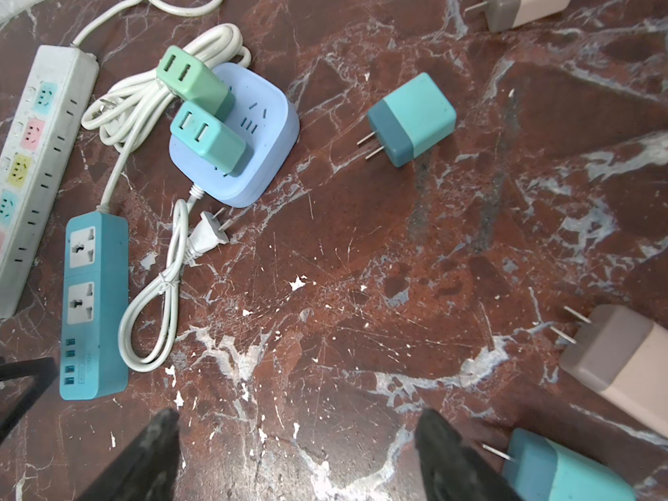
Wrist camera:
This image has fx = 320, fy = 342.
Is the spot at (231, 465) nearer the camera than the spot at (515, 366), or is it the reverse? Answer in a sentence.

It looks like the spot at (515, 366) is nearer.

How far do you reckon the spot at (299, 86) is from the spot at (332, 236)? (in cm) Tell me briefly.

approx 13.1cm

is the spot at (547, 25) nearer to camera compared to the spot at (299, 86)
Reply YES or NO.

YES.

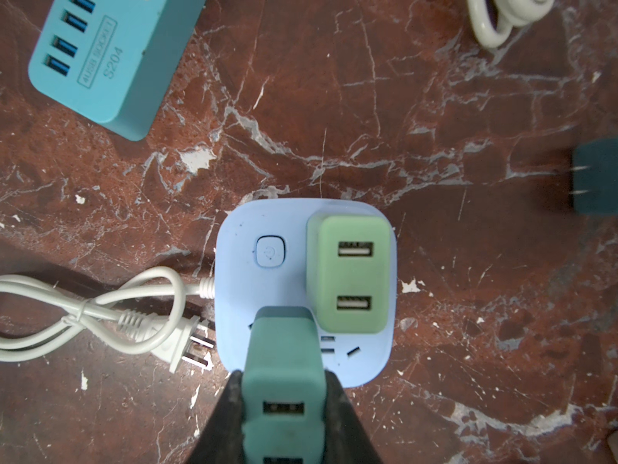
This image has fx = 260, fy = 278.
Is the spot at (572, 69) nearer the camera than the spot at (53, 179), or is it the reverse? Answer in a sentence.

It looks like the spot at (53, 179) is nearer.

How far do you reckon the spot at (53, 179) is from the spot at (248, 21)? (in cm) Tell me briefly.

approx 15.3cm

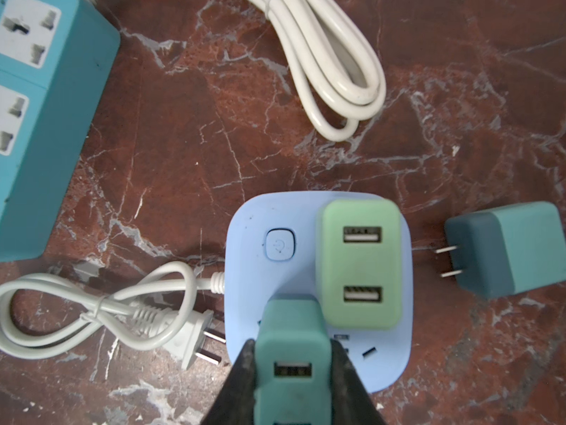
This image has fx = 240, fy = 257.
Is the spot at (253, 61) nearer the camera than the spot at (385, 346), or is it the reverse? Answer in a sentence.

It looks like the spot at (385, 346) is nearer.

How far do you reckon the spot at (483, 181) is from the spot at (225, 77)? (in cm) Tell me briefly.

approx 17.8cm

